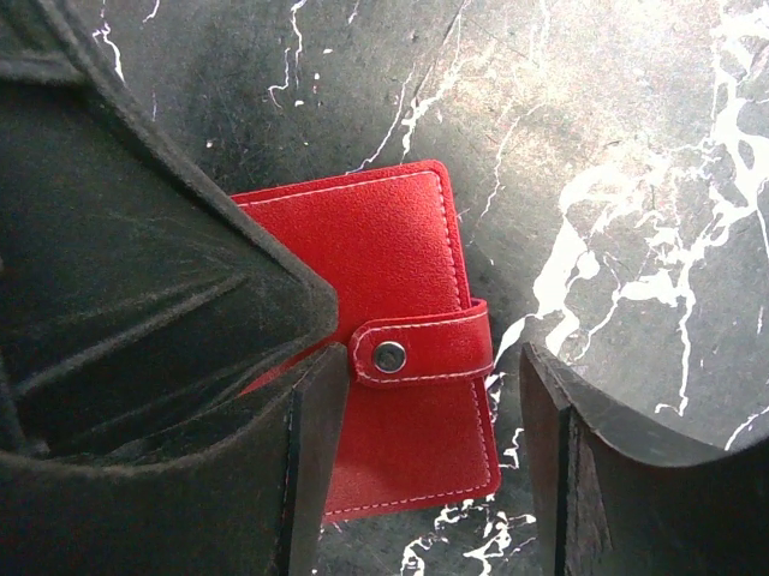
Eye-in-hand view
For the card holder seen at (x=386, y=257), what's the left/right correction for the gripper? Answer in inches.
0.5 in left.
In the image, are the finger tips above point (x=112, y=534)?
Yes.
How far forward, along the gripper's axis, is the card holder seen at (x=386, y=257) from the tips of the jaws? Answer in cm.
Approx. 1.8 cm.
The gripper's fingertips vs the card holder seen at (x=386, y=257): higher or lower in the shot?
Lower.
